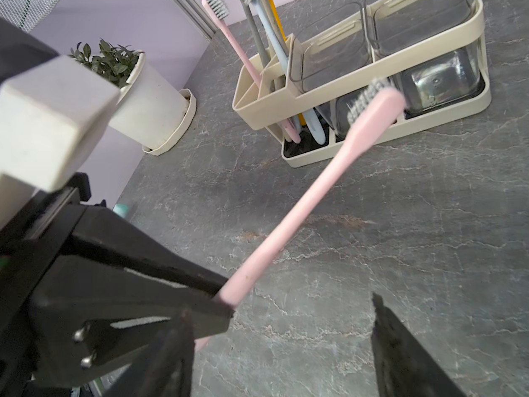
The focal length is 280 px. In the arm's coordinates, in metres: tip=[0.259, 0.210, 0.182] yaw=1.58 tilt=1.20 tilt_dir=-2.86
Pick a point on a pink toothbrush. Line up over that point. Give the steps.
Pink toothbrush: pixel (213, 3)
Going straight down, the gripper lands at: (415, 364)
Offset right in the picture ≈ -0.053 m
Offset up in the picture ≈ 0.226 m
Picture right, in the arm's axes = (cos(yaw), sin(yaw)) = (cos(1.58), sin(1.58)) = (-0.009, 1.000)
Picture up, in the arm's axes = (-sin(yaw), cos(yaw)) = (-1.000, -0.009)
Move = offset right * picture right + offset up * picture up = -0.053 * (-0.009, 1.000) + 0.226 * (-1.000, -0.009) = (-0.226, -0.055) m
Target = tip + move = (0.259, 0.210) + (-0.226, -0.055) = (0.033, 0.155) m
Distance to move = sqrt((-0.226)^2 + (-0.055)^2) = 0.233 m
Lined up to begin with (within 0.02 m)? 0.233 >= 0.02, so no
